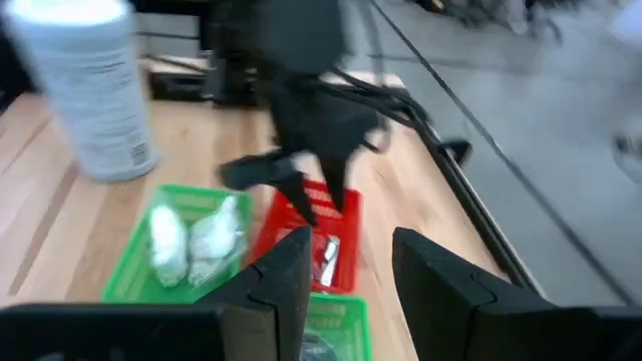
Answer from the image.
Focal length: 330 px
Which edge of the image, left or right, is the gripper closer to than the white canister at (70, 34) is?
=> right
If you stood opposite the camera facing the lens, which side is the white canister at (70, 34) on, right or left?
=> right
